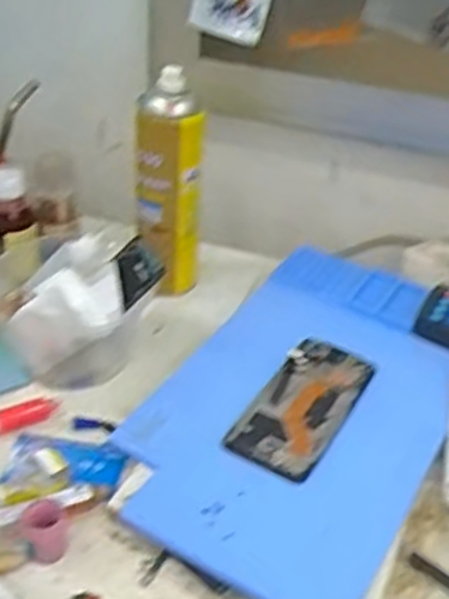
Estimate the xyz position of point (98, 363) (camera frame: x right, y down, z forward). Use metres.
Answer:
(-0.113, 0.057, 0.727)

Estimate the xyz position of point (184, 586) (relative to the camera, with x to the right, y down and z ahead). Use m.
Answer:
(-0.027, 0.196, 0.565)

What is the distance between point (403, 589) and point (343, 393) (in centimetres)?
17.0

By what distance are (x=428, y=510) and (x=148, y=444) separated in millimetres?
221

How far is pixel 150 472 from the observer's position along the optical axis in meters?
0.61

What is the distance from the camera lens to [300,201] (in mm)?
962

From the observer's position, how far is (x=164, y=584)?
0.56 metres

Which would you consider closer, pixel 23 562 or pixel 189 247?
pixel 23 562

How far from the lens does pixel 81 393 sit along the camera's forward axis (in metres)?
0.70

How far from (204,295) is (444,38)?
1.159 feet

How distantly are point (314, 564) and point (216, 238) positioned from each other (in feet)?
1.66

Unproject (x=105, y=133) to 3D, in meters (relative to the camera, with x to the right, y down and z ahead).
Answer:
(-0.157, -0.218, 1.040)

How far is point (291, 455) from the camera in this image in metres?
0.62

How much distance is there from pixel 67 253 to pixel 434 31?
1.311 feet

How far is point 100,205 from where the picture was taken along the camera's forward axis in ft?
3.54

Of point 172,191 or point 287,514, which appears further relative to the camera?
point 172,191

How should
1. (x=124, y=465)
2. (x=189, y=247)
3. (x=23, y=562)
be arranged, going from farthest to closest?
1. (x=189, y=247)
2. (x=124, y=465)
3. (x=23, y=562)

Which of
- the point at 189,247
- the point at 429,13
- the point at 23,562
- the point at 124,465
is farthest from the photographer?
the point at 189,247

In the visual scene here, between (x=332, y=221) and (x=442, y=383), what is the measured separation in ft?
1.07

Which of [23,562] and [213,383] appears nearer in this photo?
[23,562]

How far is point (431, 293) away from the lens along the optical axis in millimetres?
781

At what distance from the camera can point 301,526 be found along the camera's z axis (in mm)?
583

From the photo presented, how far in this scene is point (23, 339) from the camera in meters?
0.68
